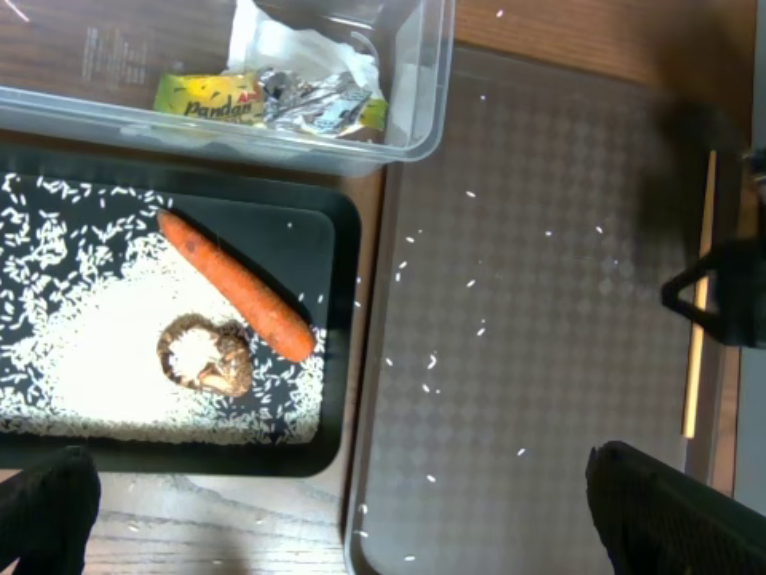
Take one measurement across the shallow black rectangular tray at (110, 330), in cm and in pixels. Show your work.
Real size: about 20.0 cm
Edges: (98, 466), (127, 162)
Apparent size = sqrt((127 - 98)^2 + (466 - 162)^2) = 305 px
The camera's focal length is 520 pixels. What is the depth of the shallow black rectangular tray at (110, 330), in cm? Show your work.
Distance from the camera = focal length * real size / apparent size = 520 * 20.0 / 305 = 34.1 cm
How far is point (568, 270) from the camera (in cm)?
40.9
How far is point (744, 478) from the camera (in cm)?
42.6
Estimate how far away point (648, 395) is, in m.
0.422
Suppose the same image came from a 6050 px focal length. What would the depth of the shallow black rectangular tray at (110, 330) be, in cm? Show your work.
Distance from the camera = focal length * real size / apparent size = 6050 * 20.0 / 305 = 396.7 cm
